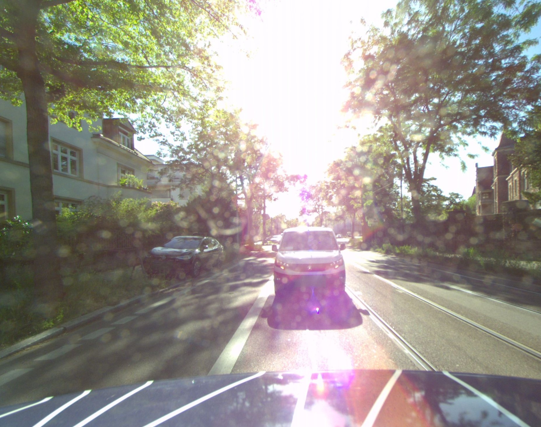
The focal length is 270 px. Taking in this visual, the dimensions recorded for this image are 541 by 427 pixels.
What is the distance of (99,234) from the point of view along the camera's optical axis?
1236 centimetres

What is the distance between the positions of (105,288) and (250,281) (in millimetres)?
4303

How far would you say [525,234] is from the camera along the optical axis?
10355 millimetres

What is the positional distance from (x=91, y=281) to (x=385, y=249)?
705 inches

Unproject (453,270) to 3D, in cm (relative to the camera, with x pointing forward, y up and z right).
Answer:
(1012, -239, 788)

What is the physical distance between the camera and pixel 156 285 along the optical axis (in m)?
7.99

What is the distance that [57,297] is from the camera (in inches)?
238

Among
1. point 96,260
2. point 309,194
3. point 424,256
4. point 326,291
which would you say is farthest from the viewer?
point 309,194

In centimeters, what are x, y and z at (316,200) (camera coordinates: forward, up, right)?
(7536, 374, 1365)

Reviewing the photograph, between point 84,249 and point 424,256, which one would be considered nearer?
point 84,249

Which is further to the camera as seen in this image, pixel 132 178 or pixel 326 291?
pixel 132 178

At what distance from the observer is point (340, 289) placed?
5.98 meters

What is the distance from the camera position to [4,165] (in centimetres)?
1435

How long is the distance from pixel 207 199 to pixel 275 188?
45.6 feet

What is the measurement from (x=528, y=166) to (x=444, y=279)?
11236 mm

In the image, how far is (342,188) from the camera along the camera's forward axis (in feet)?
141

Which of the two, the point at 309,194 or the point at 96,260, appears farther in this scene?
the point at 309,194

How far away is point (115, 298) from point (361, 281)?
23.2ft

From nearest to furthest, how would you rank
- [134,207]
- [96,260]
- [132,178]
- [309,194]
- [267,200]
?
[96,260] → [134,207] → [132,178] → [267,200] → [309,194]

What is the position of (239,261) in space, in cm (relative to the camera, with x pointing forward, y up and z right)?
(1806, -327, -192)

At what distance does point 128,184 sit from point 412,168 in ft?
64.6

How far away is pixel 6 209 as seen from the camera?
14.4m

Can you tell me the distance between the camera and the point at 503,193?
1922 inches
